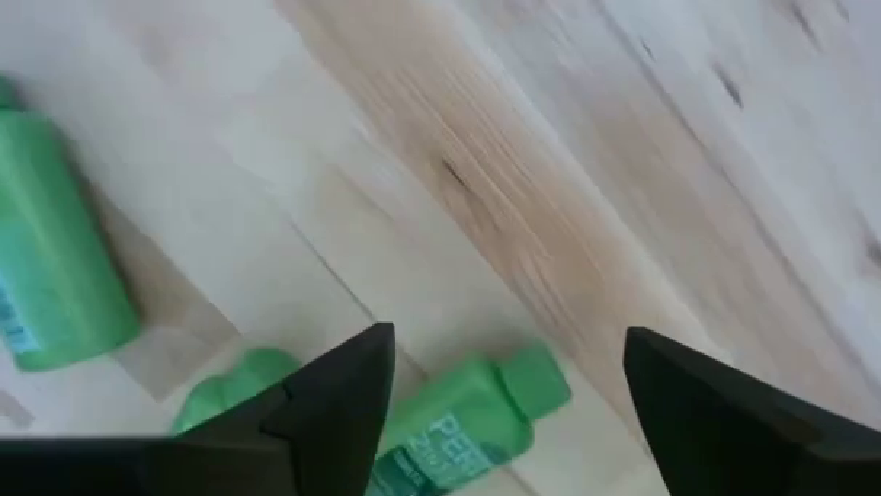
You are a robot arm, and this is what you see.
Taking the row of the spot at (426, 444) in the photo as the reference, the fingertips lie above it.
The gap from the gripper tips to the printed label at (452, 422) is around 5.2 centimeters.
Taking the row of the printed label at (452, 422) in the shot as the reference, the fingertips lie above it.
